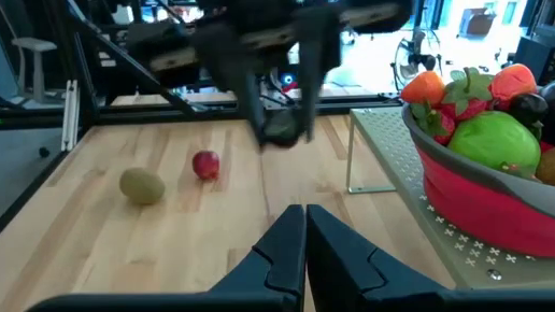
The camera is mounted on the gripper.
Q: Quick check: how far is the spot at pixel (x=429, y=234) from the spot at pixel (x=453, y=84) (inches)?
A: They're about 4.8 in apart.
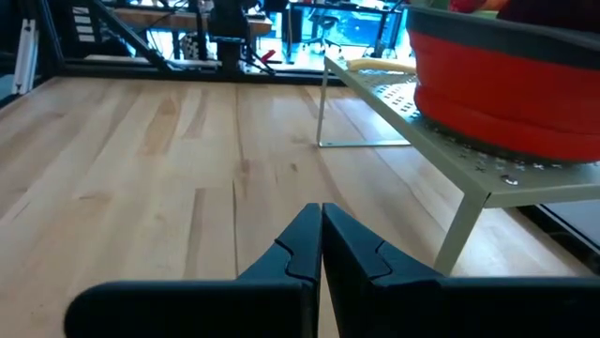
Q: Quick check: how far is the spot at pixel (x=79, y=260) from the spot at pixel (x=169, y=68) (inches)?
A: They're about 20.5 in apart.
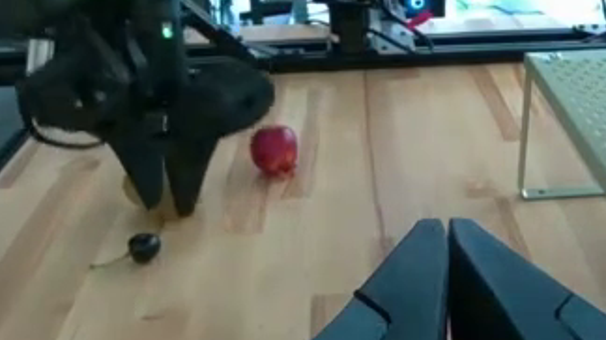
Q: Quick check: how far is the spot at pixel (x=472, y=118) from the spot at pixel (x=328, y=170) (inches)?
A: They're about 7.3 in apart.
